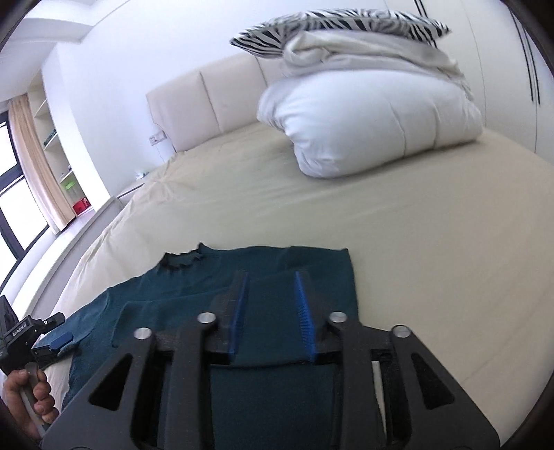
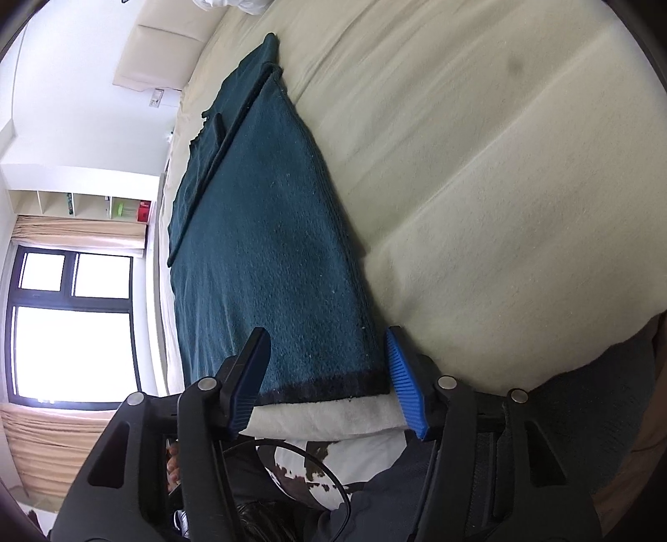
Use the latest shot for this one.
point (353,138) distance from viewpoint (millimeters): 146
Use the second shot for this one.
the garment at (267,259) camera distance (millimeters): 198
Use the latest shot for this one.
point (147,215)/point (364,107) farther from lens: point (147,215)
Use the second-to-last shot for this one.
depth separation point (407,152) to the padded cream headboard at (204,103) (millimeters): 947
